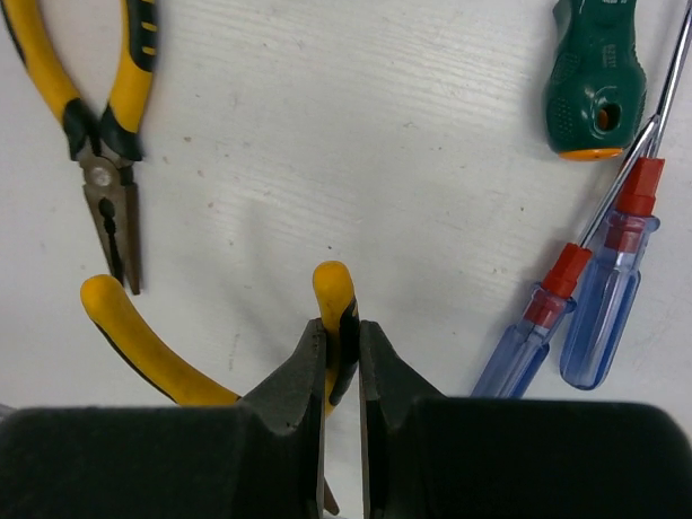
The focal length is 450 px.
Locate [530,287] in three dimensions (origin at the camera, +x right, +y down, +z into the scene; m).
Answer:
(0.084, 0.013, 0.201)

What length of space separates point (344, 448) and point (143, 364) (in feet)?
0.447

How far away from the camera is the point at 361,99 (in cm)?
19.0

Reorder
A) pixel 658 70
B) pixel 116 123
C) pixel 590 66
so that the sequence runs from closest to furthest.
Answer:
pixel 590 66, pixel 658 70, pixel 116 123

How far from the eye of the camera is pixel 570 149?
16.0cm

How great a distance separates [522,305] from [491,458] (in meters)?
0.187

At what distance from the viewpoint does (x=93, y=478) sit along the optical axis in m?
0.031

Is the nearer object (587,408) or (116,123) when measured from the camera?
(587,408)

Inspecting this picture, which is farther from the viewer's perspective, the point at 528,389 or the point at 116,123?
the point at 528,389

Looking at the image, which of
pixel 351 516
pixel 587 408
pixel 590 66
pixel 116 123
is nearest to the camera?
pixel 587 408

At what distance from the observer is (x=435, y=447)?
0.121ft

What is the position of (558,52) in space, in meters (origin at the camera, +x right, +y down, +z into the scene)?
(0.078, -0.076, 0.161)

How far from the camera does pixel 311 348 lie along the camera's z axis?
116mm

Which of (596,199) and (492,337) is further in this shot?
(492,337)

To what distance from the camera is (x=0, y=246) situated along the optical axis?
0.770 feet

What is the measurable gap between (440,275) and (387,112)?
0.252ft

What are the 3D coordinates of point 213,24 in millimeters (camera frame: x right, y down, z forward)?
(-57, -101, 190)

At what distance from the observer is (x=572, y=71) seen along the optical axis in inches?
6.03

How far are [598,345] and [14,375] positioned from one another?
314 millimetres

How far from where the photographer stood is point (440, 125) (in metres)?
0.188

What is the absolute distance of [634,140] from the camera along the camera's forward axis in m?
0.173

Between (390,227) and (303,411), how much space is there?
136 millimetres

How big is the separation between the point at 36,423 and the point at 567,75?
0.176 meters
